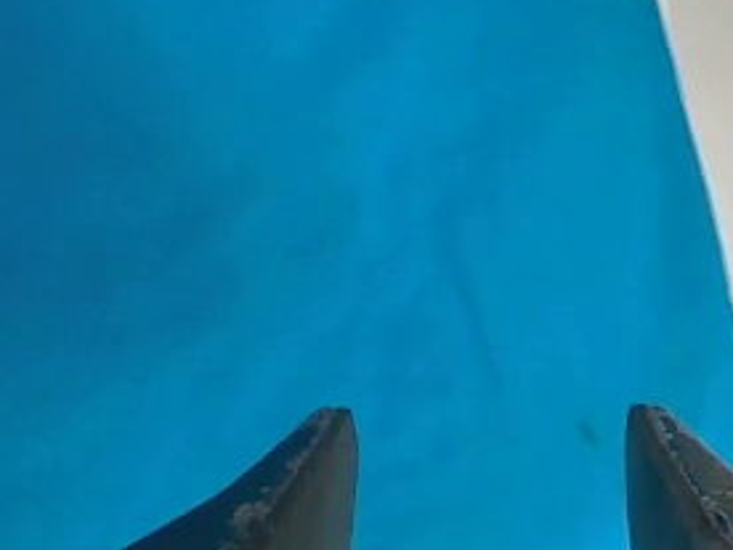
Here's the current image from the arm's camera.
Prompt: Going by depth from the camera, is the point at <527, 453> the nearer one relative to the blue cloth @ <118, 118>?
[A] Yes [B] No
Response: [B] No

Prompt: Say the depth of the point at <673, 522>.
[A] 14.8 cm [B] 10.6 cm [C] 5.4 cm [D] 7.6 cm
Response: [B] 10.6 cm

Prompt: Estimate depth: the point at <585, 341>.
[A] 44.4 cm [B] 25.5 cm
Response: [B] 25.5 cm

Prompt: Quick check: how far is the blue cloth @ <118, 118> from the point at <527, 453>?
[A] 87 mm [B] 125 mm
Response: [B] 125 mm

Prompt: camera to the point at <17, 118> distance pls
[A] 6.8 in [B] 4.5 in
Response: [A] 6.8 in

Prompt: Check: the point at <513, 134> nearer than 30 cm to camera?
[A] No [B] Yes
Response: [B] Yes

